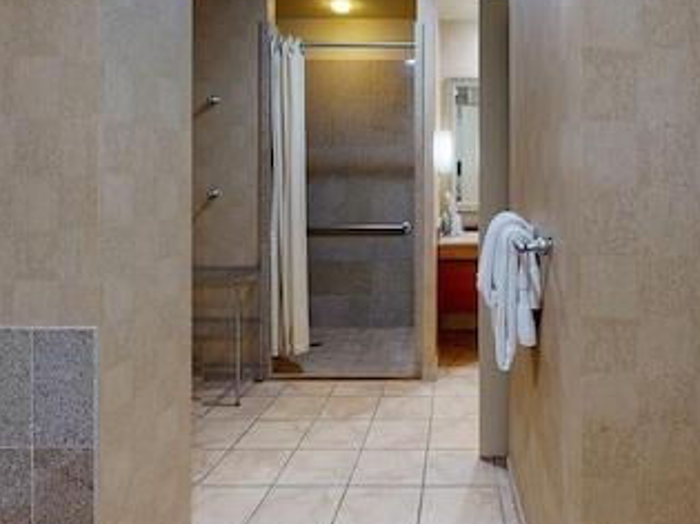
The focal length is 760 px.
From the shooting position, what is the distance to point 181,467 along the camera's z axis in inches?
92.9

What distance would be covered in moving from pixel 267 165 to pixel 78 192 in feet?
10.4

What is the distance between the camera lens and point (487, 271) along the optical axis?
7.31 feet

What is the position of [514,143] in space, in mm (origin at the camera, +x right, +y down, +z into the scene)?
(592, -424, 2689)

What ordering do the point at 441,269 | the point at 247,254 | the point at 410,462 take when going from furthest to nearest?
the point at 441,269 > the point at 247,254 > the point at 410,462

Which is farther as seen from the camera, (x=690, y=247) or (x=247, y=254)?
(x=247, y=254)

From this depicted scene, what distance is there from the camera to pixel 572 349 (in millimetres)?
1490

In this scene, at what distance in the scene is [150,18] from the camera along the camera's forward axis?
7.02ft

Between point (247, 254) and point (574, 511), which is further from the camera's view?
point (247, 254)

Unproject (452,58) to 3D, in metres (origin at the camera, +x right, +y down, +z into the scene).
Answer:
(0.84, -1.64, 6.20)

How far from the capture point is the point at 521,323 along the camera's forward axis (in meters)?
2.00

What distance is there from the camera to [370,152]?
20.2 ft

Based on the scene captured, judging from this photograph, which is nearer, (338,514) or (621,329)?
(621,329)

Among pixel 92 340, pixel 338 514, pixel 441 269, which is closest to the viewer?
pixel 92 340

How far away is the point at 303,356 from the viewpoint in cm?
543

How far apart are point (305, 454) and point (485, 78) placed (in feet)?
6.14

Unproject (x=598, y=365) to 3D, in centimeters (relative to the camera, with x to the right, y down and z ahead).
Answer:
(48, 20, 140)

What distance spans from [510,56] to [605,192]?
6.07 ft

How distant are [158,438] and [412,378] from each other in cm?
294

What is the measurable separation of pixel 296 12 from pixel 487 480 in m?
4.08

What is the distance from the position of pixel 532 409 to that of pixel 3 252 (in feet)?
4.83

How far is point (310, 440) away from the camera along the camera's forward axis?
372cm

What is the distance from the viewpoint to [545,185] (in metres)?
1.89
